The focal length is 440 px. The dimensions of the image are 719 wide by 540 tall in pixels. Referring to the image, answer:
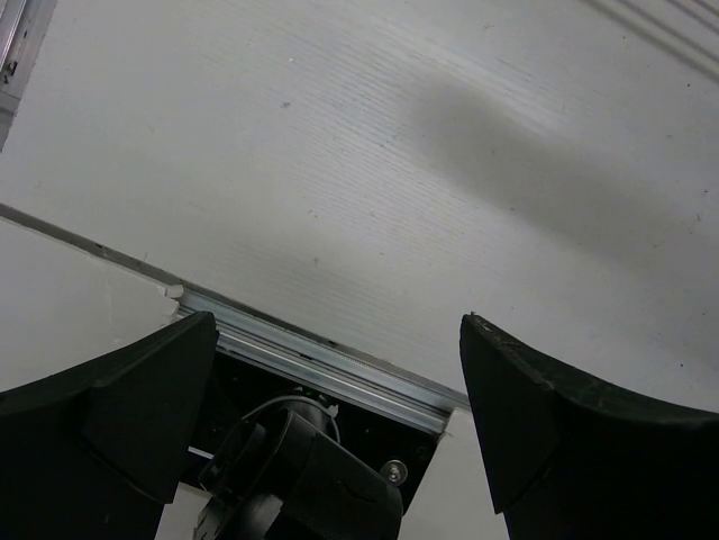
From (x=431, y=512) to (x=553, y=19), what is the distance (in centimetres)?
35.6

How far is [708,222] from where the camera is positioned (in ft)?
1.039

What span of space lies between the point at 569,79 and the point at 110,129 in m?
0.308

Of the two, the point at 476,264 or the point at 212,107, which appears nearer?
the point at 212,107

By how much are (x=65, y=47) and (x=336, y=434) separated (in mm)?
305

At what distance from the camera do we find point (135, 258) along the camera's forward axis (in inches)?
11.53

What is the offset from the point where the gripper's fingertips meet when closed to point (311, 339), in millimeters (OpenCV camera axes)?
(-22, 28, 157)

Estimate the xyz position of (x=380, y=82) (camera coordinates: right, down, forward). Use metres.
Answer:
(0.019, -0.127, 0.291)

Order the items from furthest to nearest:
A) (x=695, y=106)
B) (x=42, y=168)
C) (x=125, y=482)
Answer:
1. (x=695, y=106)
2. (x=42, y=168)
3. (x=125, y=482)

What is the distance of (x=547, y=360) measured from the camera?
0.326 ft

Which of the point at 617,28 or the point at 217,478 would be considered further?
the point at 617,28

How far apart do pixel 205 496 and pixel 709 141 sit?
43.8cm

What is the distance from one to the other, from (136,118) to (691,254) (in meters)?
0.399

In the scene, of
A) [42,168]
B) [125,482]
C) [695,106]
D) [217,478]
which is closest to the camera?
[125,482]

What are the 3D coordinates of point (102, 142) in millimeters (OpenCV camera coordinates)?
(-161, -86, 284)

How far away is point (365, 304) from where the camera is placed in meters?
0.306

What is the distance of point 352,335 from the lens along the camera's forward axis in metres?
0.307

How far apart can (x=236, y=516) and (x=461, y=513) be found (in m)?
0.217

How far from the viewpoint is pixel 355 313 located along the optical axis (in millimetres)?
306

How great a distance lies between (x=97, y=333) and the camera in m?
0.290

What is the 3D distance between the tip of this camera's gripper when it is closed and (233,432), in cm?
8.4

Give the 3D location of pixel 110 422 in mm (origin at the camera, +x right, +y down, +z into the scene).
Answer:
(-48, 30, 88)

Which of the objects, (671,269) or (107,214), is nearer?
(107,214)

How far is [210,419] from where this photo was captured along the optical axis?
0.993ft

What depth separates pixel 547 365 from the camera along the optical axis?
9.7cm

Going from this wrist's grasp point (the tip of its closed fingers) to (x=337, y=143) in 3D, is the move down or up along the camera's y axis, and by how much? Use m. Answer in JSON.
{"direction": "up", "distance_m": 0.104}

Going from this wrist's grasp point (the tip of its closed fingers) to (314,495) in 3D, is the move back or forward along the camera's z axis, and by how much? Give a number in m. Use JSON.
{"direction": "forward", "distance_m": 0.029}
